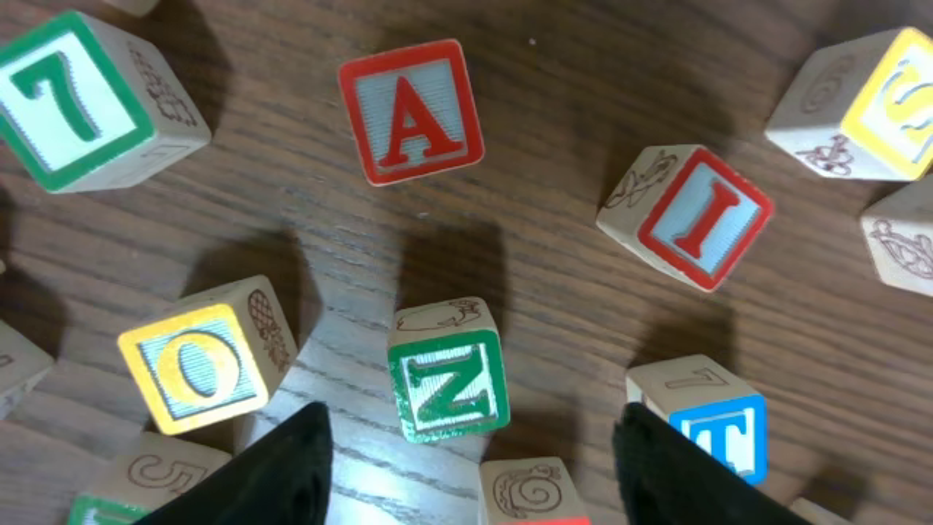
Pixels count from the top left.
More than 60 millimeters wide: is that true of the red-faced block near 406,92? Reply YES or NO.
NO
